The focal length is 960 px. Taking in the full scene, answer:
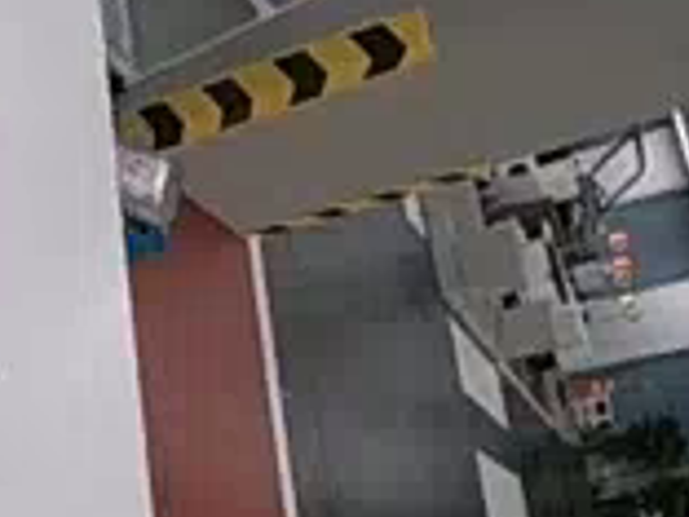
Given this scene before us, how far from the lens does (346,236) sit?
490.9 centimetres

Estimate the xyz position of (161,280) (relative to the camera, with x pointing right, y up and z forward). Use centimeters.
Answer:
(-52.3, -6.2, 267.3)

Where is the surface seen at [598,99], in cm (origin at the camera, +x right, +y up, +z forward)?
(64.1, 40.7, 266.0)

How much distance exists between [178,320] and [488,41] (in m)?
1.128

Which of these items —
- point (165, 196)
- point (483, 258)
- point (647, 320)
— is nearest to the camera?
point (165, 196)

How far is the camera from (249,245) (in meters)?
3.412

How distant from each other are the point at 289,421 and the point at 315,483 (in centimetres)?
28.8

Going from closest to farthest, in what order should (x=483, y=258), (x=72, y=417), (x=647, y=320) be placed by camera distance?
(x=72, y=417)
(x=483, y=258)
(x=647, y=320)

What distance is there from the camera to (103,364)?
452mm

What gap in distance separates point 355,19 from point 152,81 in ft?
1.734

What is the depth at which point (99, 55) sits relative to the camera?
0.537m

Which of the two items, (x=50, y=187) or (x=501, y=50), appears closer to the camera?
(x=50, y=187)

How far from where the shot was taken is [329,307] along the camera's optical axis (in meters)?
4.298

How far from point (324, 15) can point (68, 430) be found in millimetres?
2024

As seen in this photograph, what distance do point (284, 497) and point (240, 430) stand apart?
14.58 inches

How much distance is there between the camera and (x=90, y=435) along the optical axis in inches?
16.68

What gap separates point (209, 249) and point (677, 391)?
12.451m

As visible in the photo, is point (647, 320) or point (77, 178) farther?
point (647, 320)

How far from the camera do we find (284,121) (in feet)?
8.081

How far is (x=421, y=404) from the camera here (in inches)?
218.19

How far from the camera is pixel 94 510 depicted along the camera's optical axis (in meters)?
0.409

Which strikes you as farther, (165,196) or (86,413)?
(165,196)

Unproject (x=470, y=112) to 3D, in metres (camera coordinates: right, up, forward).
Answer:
(0.310, 0.372, 2.596)
